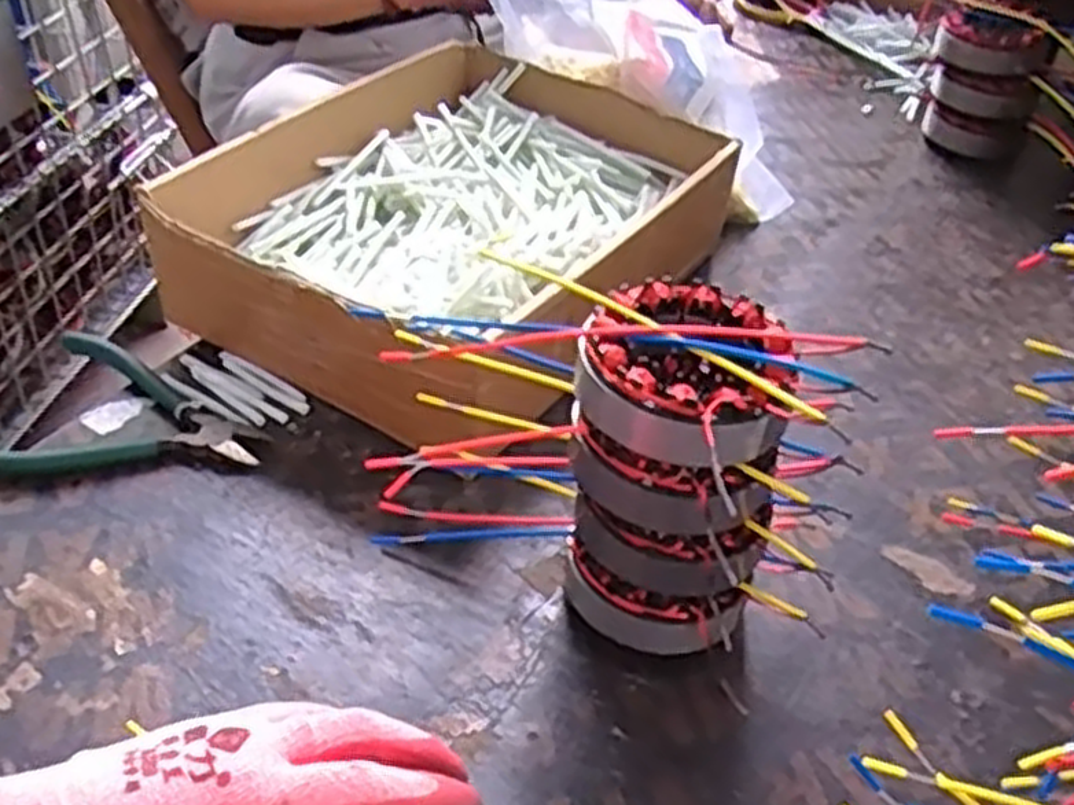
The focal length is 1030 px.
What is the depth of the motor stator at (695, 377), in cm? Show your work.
Endpoints: (577, 349), (788, 349)
Physical size ≈ 8.4 cm
Apparent size = 788 − 577 = 211 px
Depth = focal length × physical size ÷ apparent size = 1030 × 8.4 ÷ 211 = 41.0 cm
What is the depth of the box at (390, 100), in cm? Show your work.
Endpoints: (230, 350), (705, 129)
Physical size ≈ 33.8 cm
Apparent size = √((705 − 230)² + (350 − 129)²) = 524 px
Depth = focal length × physical size ÷ apparent size = 1030 × 33.8 ÷ 524 = 66.4 cm
